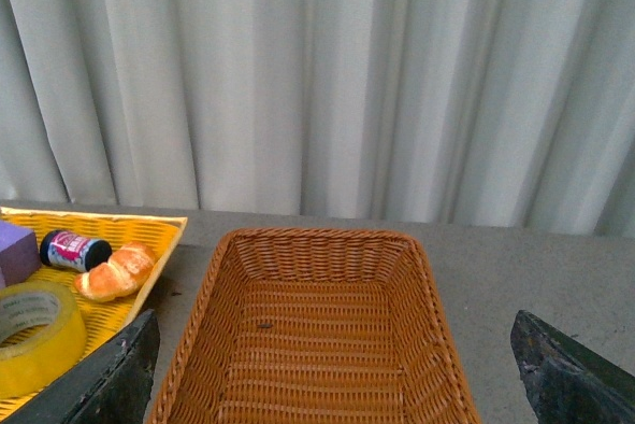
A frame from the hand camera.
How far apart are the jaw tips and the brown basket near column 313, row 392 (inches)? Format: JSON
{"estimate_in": 12.7}
